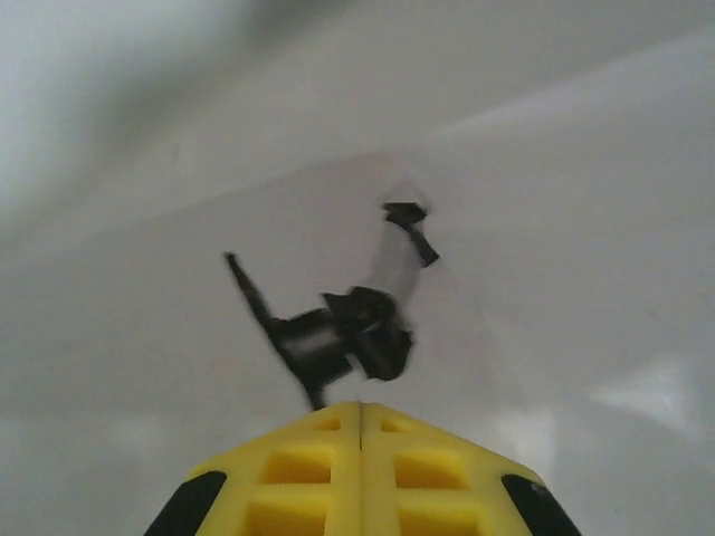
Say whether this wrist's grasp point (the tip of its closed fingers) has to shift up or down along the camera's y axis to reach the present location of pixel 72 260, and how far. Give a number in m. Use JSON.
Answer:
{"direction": "up", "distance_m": 0.036}

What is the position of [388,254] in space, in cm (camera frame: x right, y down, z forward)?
(2.4, -1.0, 31.8)

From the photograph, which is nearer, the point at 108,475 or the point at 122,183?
the point at 108,475

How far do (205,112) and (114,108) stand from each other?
2.25 inches

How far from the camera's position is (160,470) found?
144 millimetres

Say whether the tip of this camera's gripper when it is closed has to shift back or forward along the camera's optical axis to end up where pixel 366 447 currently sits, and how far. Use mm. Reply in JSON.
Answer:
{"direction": "back", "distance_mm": 22}

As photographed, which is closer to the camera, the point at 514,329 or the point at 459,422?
the point at 459,422

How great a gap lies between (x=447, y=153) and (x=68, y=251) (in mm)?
320

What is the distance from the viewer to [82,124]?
0.645 ft

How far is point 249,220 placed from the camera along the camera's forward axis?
238mm

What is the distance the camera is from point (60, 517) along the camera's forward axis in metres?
0.121

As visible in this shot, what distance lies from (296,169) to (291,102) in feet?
0.255

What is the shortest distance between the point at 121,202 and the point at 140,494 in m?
0.117

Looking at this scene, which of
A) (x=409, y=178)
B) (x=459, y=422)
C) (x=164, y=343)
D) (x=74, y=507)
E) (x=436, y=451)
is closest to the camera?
(x=436, y=451)

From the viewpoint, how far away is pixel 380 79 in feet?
1.417

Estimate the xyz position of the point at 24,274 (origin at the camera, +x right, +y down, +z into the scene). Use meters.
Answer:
(-0.112, 0.002, 0.147)

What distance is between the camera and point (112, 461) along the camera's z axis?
136 millimetres

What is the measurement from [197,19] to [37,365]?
273 mm

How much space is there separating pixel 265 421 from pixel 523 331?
0.226 meters

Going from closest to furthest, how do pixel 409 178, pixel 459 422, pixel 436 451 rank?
pixel 436 451, pixel 459 422, pixel 409 178

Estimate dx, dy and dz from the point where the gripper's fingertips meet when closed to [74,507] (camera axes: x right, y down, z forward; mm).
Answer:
(-82, 35, 30)

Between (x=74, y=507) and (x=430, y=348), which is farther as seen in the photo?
(x=430, y=348)

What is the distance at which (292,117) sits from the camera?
33.0 cm

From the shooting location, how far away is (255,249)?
0.753 ft

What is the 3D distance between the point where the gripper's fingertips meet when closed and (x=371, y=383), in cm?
14.4

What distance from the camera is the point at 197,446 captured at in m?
0.156

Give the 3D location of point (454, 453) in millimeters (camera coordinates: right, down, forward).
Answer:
(16, 30, 70)
